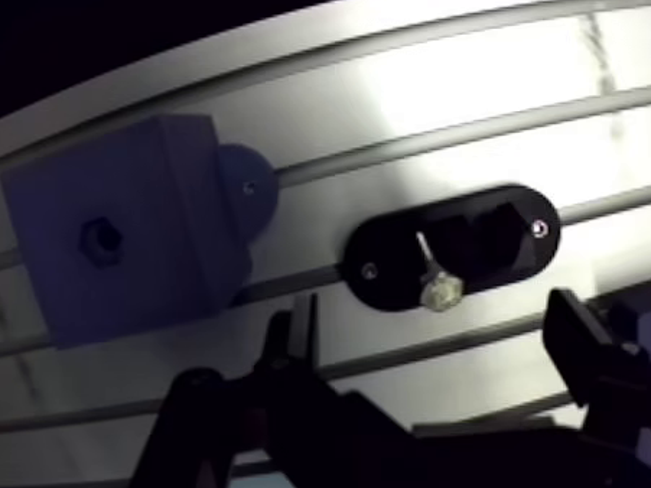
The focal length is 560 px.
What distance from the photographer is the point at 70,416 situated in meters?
0.296

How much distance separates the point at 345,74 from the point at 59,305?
0.158 m

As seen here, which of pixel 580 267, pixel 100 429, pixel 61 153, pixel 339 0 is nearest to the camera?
pixel 61 153

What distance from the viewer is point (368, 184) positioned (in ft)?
0.834

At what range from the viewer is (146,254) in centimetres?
19.3

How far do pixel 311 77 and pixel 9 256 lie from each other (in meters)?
0.194

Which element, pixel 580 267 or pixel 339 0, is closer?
pixel 339 0

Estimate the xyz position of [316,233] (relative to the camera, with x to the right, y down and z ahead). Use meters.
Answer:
(-0.004, -0.005, 0.260)

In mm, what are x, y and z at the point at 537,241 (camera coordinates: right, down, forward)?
(98, -1, 244)

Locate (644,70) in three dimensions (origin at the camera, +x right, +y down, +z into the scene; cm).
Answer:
(15.8, -8.7, 23.3)

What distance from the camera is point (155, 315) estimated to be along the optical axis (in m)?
0.198

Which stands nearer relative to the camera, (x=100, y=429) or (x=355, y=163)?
(x=355, y=163)

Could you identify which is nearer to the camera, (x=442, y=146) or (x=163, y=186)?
(x=163, y=186)

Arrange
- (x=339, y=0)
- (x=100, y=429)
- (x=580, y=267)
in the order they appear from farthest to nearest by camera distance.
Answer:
1. (x=100, y=429)
2. (x=580, y=267)
3. (x=339, y=0)

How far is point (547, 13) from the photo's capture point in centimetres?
23.5

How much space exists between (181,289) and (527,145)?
0.550ft

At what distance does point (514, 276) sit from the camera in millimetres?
247

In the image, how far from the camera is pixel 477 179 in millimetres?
250

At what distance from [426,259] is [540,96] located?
0.096m

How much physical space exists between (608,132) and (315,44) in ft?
0.482

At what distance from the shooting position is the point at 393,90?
244mm

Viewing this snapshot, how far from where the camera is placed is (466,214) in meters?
0.245

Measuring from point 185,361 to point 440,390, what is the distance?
5.24 inches
